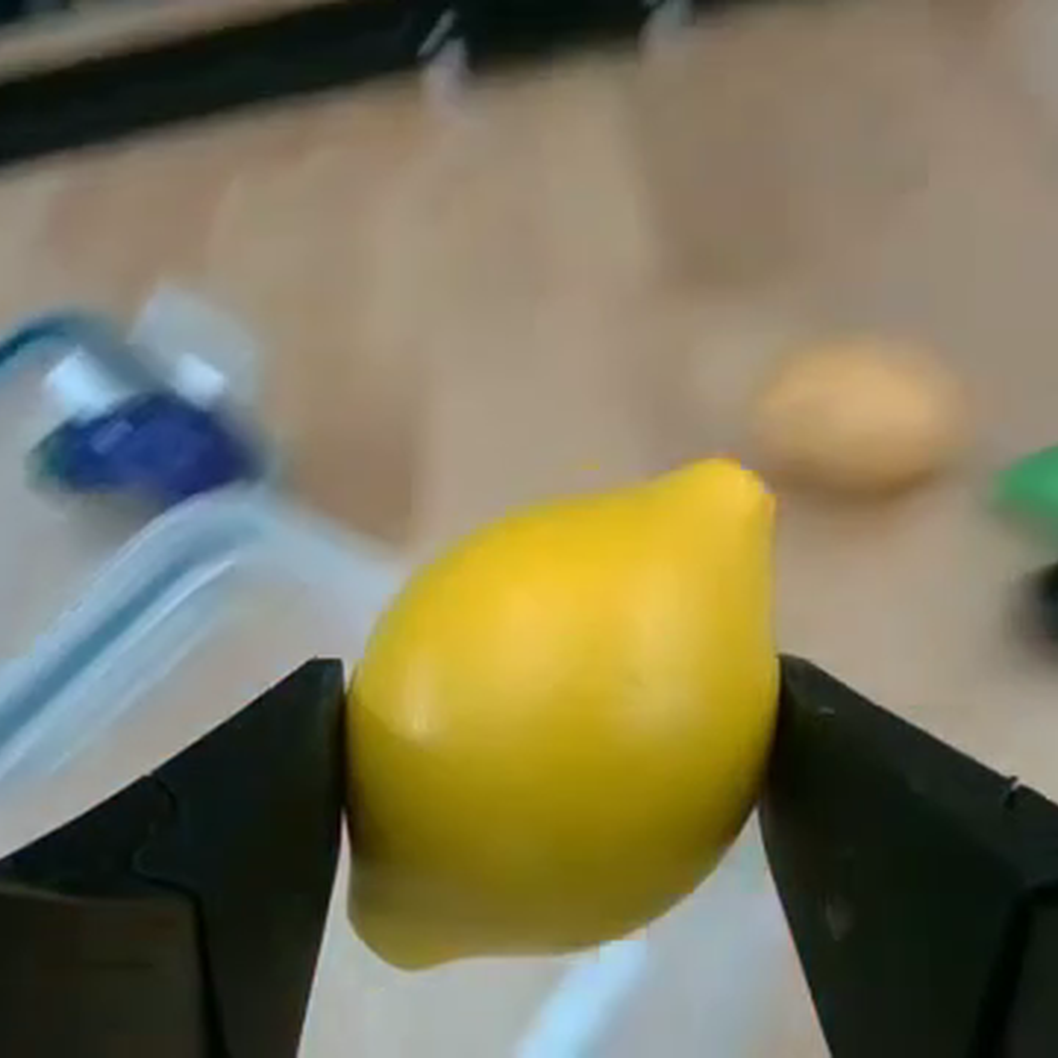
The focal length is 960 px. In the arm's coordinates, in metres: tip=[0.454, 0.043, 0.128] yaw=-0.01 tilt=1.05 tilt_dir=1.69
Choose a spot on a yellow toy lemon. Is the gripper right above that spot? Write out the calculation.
Yellow toy lemon: pixel (562, 718)
Where the gripper would land: (555, 705)
Gap right in the image ≈ 0.003 m
Gap up in the image ≈ -0.014 m
Image right, in the arm's axes = (cos(yaw), sin(yaw)) = (cos(-0.01), sin(-0.01)) = (1.000, -0.010)
Image up, in the arm's axes = (-sin(yaw), cos(yaw)) = (0.010, 1.000)
Move = gap right · image right + gap up · image up = 0.003 · (1.000, -0.010) + (-0.014) · (0.010, 1.000) = (0.003, -0.014) m
New position = tip + move = (0.454, 0.043) + (0.003, -0.014) = (0.457, 0.029) m
Distance to move = √(0.003² + (-0.014)²) = 0.014 m
Lined up (within 0.02 m)? 0.014 < 0.02, so yes
